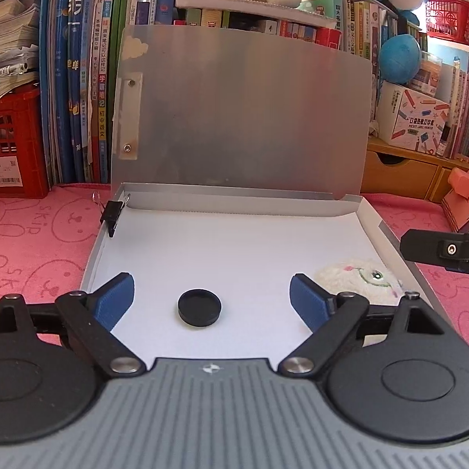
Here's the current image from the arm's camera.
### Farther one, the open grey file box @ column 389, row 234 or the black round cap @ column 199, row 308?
the open grey file box

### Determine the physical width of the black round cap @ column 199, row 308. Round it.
approx. 0.03 meters

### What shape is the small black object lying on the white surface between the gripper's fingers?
Round, like a disc

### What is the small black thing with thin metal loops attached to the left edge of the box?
It is a black binder clip.

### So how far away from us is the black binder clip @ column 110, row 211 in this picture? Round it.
approx. 0.26 meters

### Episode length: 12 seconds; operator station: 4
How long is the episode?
12 seconds

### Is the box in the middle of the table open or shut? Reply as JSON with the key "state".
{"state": "open"}

